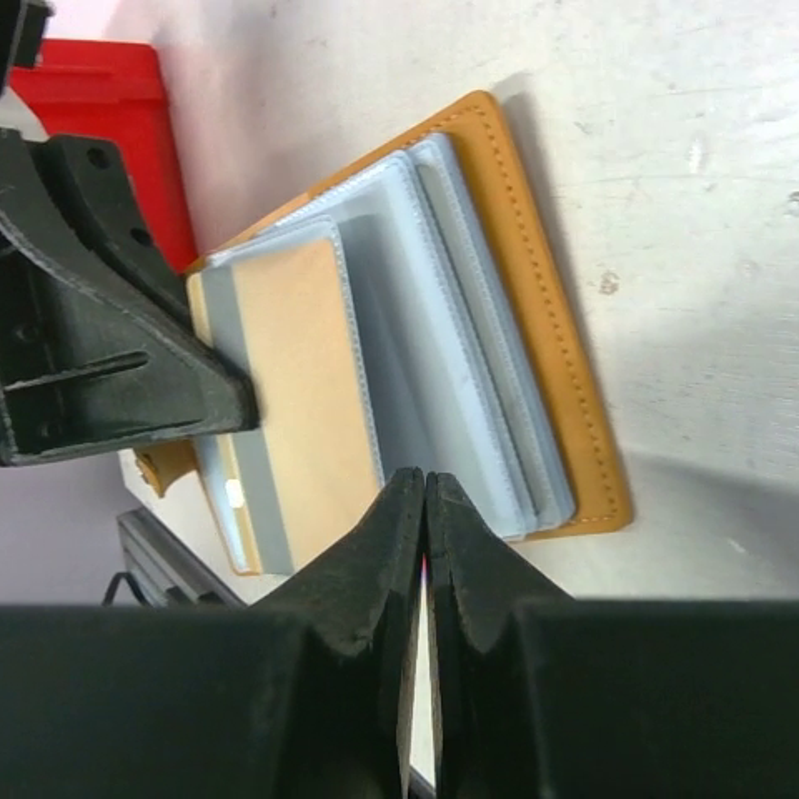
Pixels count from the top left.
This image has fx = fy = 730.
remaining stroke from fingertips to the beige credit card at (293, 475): 2.4 cm
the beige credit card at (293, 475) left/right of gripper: Left
